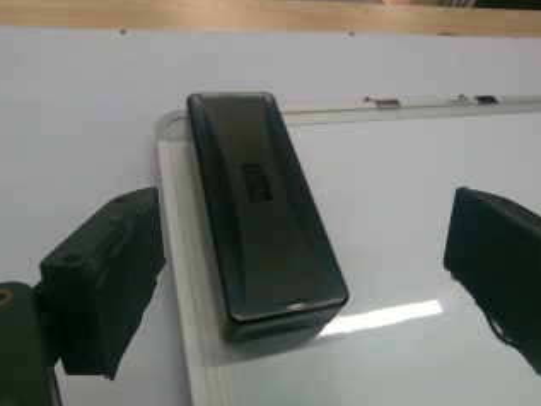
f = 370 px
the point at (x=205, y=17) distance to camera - 35.4 cm.
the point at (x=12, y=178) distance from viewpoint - 19.1 cm.
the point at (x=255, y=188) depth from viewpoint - 17.0 cm.
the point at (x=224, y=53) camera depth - 29.2 cm.
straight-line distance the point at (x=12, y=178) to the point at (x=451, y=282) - 23.8 cm.
